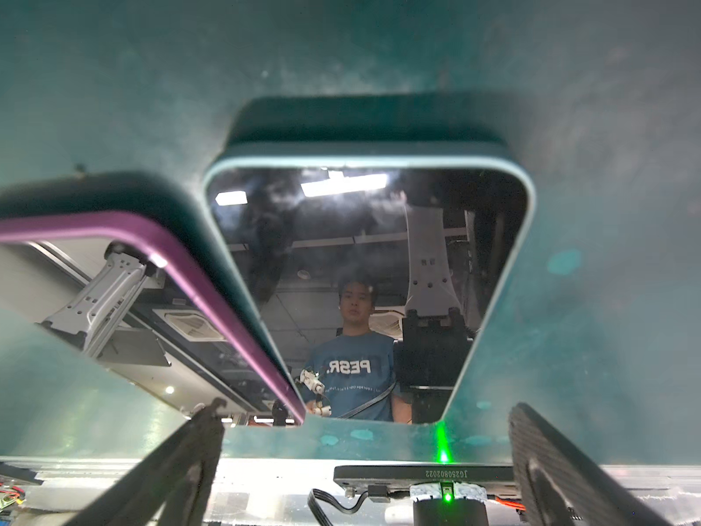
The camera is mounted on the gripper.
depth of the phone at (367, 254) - 7 cm
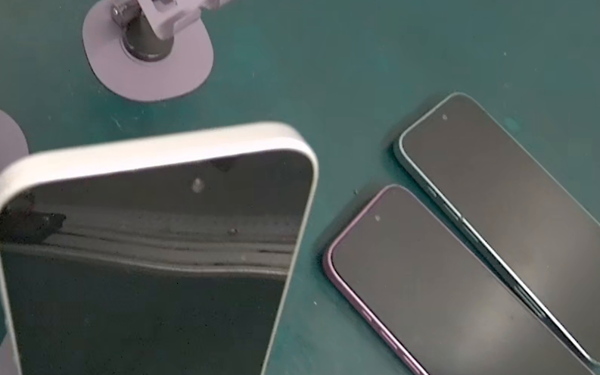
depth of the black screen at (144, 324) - 12 cm
